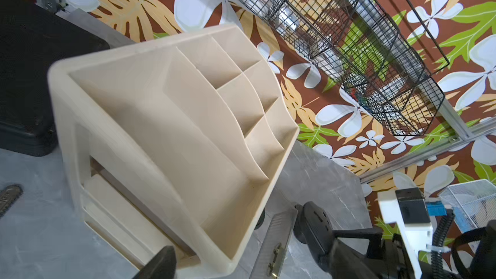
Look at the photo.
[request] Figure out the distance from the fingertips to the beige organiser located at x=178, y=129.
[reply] About 142mm.
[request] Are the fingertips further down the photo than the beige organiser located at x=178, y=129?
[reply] Yes.
